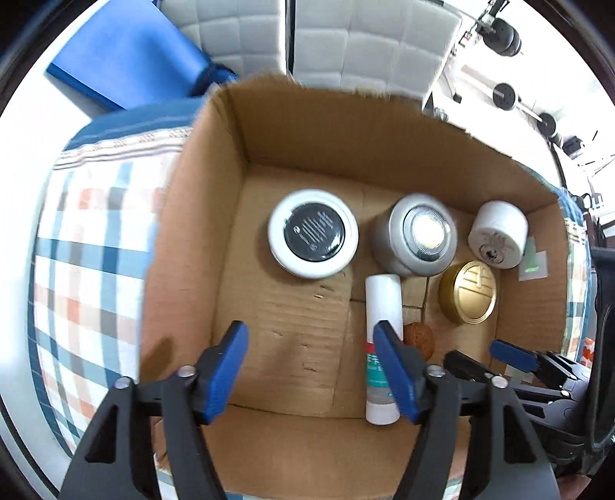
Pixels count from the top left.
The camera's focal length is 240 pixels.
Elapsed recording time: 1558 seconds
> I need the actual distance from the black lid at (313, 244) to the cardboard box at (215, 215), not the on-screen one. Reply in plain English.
Between the black lid at (313, 244) and the cardboard box at (215, 215), the distance is 7.5 centimetres.
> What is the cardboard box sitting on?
A checked cloth
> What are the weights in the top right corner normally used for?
They are normally used for strength training and exercise.
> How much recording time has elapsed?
1558 seconds
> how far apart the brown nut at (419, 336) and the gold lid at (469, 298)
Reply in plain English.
The estimated distance from the gold lid at (469, 298) to the brown nut at (419, 336) is 6.2 centimetres.
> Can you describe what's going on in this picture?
A gripper with blue-padded fingers is held over an open cardboard box containing several small containers and a round brown item, with a checked cloth around the box and weights in the background.
